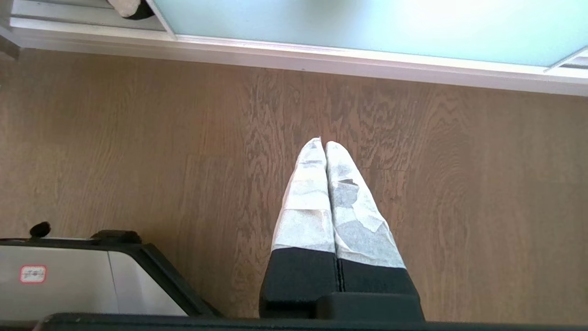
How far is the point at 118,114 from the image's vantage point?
678mm

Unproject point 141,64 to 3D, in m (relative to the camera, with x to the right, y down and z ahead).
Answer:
(-0.367, -0.244, 0.698)

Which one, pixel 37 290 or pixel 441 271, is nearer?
pixel 37 290

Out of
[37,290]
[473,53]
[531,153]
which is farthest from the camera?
[531,153]

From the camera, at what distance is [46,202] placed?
643 mm

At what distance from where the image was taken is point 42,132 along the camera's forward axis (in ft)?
2.18

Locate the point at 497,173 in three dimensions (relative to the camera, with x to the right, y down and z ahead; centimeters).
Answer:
(48.1, 1.6, 69.6)

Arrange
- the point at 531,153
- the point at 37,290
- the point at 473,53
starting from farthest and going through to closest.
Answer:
the point at 531,153 > the point at 473,53 > the point at 37,290

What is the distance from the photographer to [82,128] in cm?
67.0

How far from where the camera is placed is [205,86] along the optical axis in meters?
0.70

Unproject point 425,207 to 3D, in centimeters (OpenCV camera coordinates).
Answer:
(29.8, 9.4, 67.5)

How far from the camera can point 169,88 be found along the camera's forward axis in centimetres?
69.2

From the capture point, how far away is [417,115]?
70.5cm

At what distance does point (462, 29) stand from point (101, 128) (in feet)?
2.57

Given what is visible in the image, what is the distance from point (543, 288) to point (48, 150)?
1171 mm

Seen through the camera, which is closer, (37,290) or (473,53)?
(37,290)

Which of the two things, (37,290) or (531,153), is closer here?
(37,290)

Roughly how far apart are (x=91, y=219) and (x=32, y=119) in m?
0.27

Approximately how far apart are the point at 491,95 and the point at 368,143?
0.34m

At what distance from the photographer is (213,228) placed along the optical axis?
0.65 meters

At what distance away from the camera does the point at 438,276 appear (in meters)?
0.66

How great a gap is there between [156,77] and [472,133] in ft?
2.52

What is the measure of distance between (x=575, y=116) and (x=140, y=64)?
1.07 m
